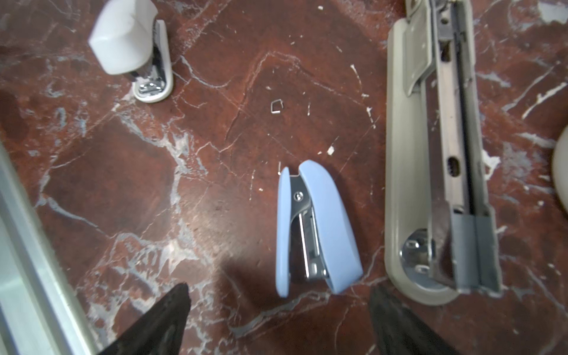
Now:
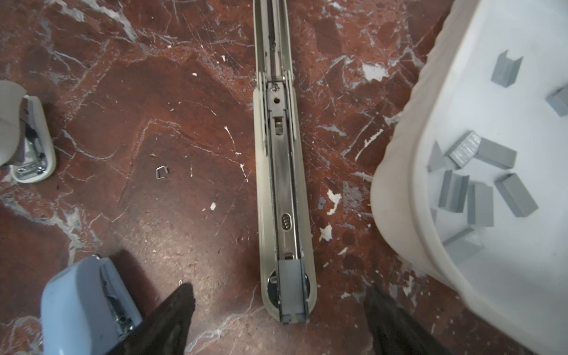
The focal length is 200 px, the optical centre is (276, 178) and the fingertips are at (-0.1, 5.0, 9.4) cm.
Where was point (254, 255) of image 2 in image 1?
[377, 213]
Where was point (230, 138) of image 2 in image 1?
[356, 77]
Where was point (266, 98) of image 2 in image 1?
[433, 17]
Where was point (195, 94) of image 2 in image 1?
[319, 28]
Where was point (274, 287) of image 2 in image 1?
[412, 254]
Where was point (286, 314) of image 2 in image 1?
[461, 284]
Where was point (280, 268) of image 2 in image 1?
[452, 222]
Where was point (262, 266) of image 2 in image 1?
[390, 227]
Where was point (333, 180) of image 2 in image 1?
[489, 140]
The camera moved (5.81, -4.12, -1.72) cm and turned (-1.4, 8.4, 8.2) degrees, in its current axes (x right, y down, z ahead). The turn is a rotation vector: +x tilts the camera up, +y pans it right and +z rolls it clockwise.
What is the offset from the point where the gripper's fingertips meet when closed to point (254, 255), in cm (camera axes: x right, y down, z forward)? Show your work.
Same point in image 1: (377, 213)
Lens distortion: small
Corrected for the turn = (377, 213) rotated by (1.4, -8.4, -8.2) degrees = (346, 194)
Disparity in x = 346 - 254 = 92 px
Pixels from centre = 346 - 276 = 70 px
Depth = (focal length * move right - pixels from centre * move ahead) / disparity = (200 * 5.81 - 70 * (-1.72)) / 92 = (1162 - (-120.4)) / 92 = 1282.4 / 92 = 13.9 cm
Right of the camera ≈ -1.5 cm
Down from the camera ≈ 4.9 cm
Offset = (right, down, depth) - fingertips = (-1.5, 4.9, 13.9) - (-0.1, 5.0, 9.4) = (-1.4, -0.1, 4.5) cm
Between the fingers? no
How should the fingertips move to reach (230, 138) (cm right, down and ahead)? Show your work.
Same point in image 1: (356, 77)
Lens distortion: small
Corrected for the turn = (356, 77) rotated by (1.4, -8.4, -8.2) degrees = (310, 67)
Disparity in x = 310 - 230 = 80 px
Pixels from centre = 310 - 276 = 34 px
Depth = (focal length * move right - pixels from centre * move ahead) / disparity = (200 * 5.81 - 34 * (-1.72)) / 80 = (1162 - (-58.48)) / 80 = 1220.48 / 80 = 15.3 cm
Right of the camera = (x - centre x) * depth / focal length = (230 - 276) * 15.3 / 200 = -3.5 cm
Down from the camera = (y - centre y) * depth / focal length = (138 - 178) * 15.3 / 200 = -3.1 cm
Offset = (right, down, depth) - fingertips = (-3.5, -3.1, 15.3) - (-0.1, 5.0, 9.4) = (-3.4, -8.1, 5.9) cm
Between the fingers? no
